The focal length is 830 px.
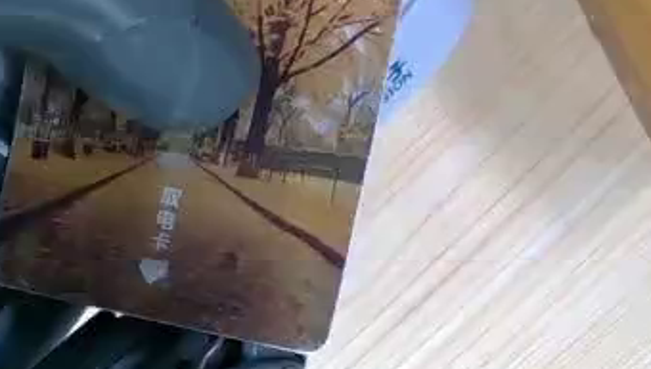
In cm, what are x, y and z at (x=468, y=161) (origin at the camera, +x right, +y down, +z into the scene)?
(3.8, -0.6, 23.0)

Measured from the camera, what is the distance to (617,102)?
244 millimetres

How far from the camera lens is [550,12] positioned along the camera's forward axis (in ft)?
0.728

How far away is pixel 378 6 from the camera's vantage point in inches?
5.04

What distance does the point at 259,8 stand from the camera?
0.126 metres

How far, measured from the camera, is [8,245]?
0.416 feet

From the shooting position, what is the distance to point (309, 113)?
0.420 ft

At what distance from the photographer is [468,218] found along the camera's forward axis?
0.238 metres

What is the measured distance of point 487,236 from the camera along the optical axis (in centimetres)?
24.5

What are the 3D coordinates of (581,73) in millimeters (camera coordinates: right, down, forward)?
(68, -30, 234)

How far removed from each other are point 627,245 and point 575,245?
21mm

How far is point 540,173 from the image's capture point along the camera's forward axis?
244mm

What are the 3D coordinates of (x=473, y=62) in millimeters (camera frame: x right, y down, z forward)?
(37, -31, 217)
